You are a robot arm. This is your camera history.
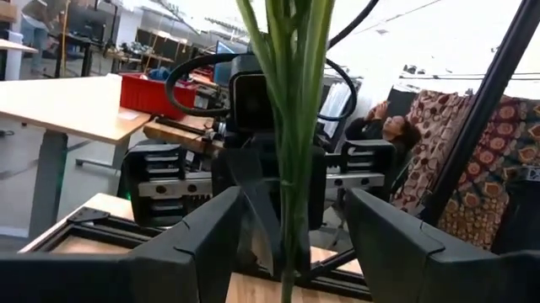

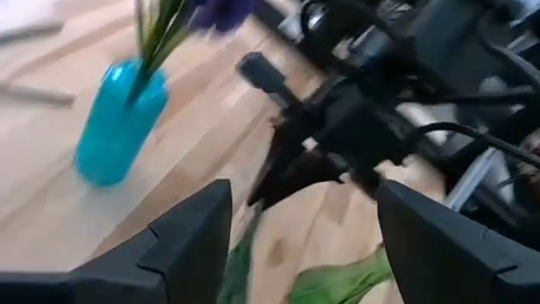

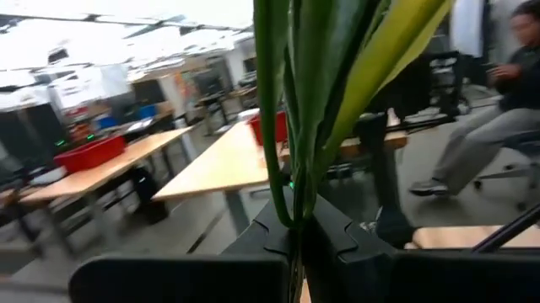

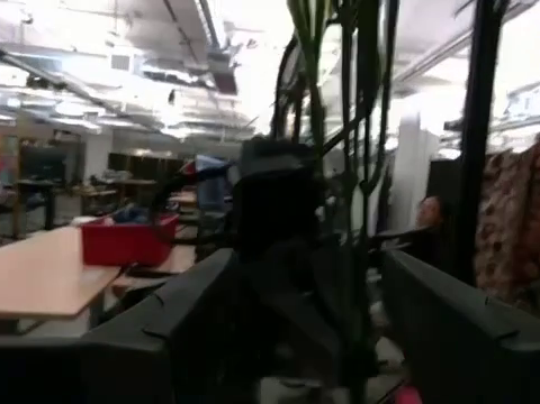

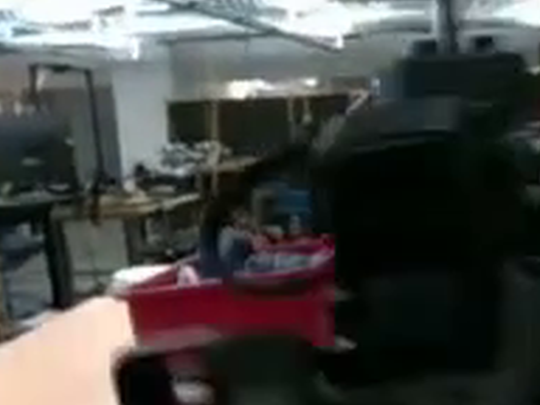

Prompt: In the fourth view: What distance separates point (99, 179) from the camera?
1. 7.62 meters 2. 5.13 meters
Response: 2

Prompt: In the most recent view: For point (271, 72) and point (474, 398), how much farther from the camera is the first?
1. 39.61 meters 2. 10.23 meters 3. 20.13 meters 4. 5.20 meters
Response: 4

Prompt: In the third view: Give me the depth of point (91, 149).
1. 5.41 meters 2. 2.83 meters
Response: 2

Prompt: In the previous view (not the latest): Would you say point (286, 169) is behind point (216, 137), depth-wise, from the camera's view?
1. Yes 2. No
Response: 2

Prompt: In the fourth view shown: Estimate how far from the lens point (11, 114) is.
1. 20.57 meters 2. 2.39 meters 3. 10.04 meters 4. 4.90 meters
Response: 4

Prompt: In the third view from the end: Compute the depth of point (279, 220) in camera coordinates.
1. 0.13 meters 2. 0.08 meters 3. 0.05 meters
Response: 2

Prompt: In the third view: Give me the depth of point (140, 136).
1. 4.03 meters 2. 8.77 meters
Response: 1

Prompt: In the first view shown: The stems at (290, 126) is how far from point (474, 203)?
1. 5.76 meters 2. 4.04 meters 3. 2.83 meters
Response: 3

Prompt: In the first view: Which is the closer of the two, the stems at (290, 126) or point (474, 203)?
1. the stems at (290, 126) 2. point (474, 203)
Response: 1

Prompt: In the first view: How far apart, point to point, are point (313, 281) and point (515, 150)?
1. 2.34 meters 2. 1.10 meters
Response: 1

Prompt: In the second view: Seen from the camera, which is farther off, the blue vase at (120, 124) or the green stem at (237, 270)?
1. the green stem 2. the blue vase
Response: 1

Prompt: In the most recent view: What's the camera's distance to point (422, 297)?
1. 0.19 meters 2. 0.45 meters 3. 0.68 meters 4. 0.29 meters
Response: 4

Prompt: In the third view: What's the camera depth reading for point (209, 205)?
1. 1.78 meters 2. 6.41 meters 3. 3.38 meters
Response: 3

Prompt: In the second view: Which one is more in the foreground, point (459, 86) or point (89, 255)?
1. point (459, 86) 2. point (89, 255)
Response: 1

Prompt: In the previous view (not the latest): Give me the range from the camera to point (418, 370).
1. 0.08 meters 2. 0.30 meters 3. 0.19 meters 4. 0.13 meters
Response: 1

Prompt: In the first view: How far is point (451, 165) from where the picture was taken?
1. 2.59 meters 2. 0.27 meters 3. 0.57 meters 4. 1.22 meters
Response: 3

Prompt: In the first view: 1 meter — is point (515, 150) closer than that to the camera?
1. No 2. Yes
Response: 1

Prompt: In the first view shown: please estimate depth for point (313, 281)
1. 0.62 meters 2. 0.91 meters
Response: 1

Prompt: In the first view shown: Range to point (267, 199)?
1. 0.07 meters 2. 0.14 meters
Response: 2

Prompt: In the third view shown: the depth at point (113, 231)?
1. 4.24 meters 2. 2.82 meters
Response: 2

